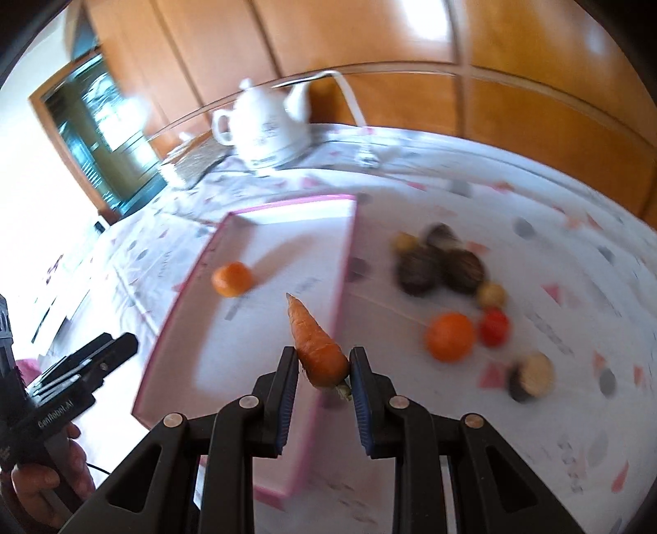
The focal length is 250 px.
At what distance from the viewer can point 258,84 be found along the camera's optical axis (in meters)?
0.458

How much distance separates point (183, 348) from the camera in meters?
0.246

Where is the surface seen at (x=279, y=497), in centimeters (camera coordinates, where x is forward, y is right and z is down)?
(14.0, -3.3, 16.0)

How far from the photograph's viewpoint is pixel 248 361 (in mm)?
219

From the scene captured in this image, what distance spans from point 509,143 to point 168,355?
567 millimetres

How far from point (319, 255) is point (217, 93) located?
0.673 metres

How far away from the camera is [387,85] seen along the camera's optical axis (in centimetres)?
32.7

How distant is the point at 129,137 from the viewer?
8.494 ft

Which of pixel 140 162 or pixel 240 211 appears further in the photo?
pixel 140 162

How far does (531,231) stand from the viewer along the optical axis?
0.219 metres

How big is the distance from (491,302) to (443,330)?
6.1 centimetres

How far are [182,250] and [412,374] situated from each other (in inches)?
15.34

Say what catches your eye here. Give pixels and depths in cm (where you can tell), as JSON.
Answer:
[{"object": "small red fruit", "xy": [495, 327], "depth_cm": 16.5}, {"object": "bench", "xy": [534, 185]}, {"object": "pink-rimmed box", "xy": [347, 263], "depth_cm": 23.6}, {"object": "carrot", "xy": [318, 347], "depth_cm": 11.2}]

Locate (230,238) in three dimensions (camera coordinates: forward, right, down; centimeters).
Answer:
(33.7, -13.0, -6.8)

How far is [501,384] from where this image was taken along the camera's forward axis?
0.154 metres

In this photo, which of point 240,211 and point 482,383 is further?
point 240,211

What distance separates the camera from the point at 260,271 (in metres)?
0.283

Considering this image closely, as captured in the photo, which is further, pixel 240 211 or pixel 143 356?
pixel 240 211
